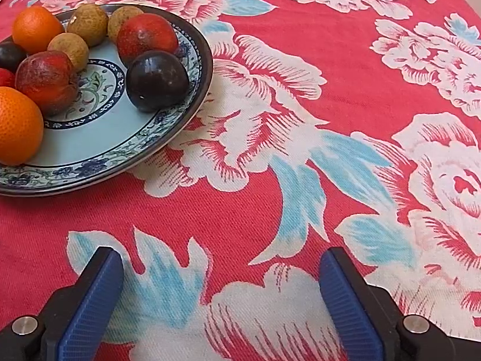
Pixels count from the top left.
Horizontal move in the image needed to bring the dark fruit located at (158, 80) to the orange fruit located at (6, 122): left.
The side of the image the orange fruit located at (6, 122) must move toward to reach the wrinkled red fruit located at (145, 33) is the right.
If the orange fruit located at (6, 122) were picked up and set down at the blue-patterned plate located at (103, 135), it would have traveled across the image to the right.
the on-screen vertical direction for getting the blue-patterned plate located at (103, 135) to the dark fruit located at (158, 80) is up
